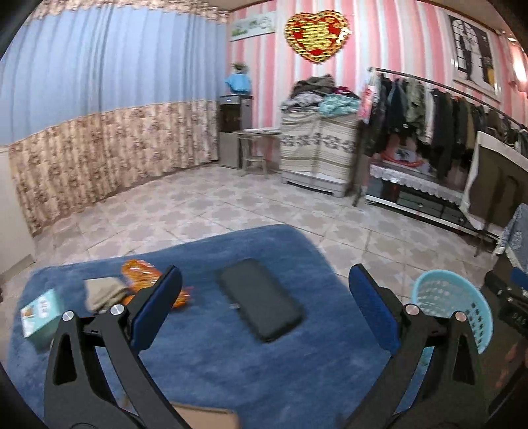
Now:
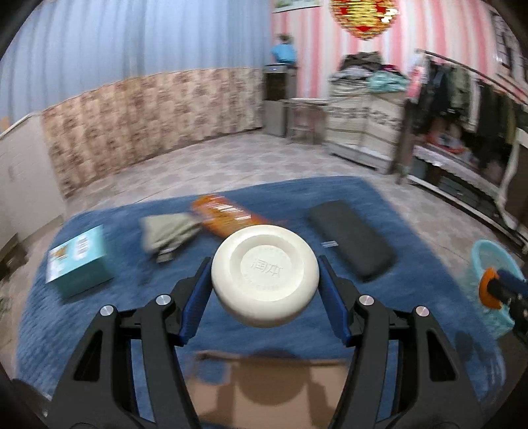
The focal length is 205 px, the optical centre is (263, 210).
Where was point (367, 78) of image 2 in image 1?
[318, 103]
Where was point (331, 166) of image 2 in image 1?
[286, 195]
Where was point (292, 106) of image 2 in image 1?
[246, 137]
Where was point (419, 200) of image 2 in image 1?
[377, 219]
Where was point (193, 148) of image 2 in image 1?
[151, 186]
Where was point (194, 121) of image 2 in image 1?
[152, 158]
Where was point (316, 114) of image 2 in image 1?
[270, 143]
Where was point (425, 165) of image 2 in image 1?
[382, 184]
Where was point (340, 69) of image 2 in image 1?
[291, 97]
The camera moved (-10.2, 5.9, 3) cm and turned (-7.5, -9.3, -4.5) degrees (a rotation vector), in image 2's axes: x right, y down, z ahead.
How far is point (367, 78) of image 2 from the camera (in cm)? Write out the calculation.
Match in image 1: (318, 103)
Lens distortion: too large to triangulate
Depth ≈ 143.0 cm
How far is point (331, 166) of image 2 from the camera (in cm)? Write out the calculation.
Match in image 1: (286, 195)
Lens distortion: small
Without the rotation = (286, 195) rotated by (7.5, 9.3, 4.5) degrees = (324, 170)
Parallax in x = 324 - 331 = -7 px, too small to triangulate
Depth ≈ 185.3 cm
